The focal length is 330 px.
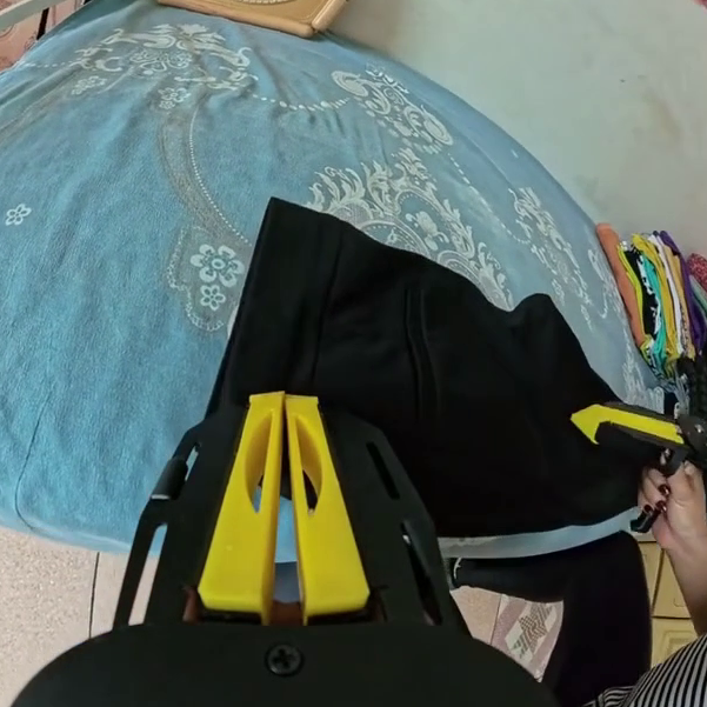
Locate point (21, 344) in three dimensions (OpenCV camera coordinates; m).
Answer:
(-0.199, -0.016, 0.135)

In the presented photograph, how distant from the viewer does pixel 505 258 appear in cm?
46.2

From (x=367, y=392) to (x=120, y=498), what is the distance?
0.17m

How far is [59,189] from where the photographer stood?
18.2cm

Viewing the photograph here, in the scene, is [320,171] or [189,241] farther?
[320,171]

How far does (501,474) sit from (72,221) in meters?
0.39

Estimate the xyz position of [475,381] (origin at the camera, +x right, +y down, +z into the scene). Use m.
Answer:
(0.105, 0.021, 0.275)

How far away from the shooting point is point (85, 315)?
0.16 metres

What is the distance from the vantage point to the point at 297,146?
331 millimetres

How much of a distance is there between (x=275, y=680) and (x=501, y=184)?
2.429ft

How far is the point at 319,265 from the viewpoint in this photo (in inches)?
9.18

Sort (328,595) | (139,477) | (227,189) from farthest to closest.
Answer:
(227,189) → (139,477) → (328,595)

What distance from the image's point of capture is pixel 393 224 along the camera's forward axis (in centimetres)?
34.9

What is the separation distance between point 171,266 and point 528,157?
101.2 centimetres

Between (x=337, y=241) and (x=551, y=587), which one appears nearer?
(x=337, y=241)

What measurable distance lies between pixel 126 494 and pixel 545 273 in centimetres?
64.4

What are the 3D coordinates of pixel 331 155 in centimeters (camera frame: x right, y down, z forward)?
(-1.6, -22.9, 35.2)

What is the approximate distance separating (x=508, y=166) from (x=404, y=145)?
0.36 m

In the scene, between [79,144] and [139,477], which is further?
[79,144]

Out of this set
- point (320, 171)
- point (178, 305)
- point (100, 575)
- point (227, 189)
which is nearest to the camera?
point (178, 305)

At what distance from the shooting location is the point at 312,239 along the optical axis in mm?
238

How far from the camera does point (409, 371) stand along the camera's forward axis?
24.4cm

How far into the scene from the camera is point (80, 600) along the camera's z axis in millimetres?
389
